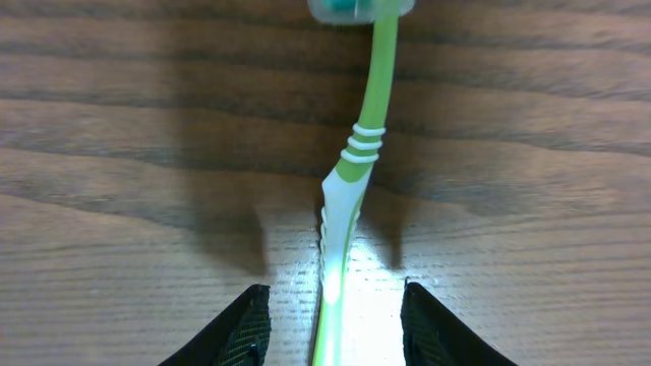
<question>Distance of the toothbrush from the gripper fingertips? Report lengths in cm. A rough figure will do. Number only.</question>
<answer>4</answer>
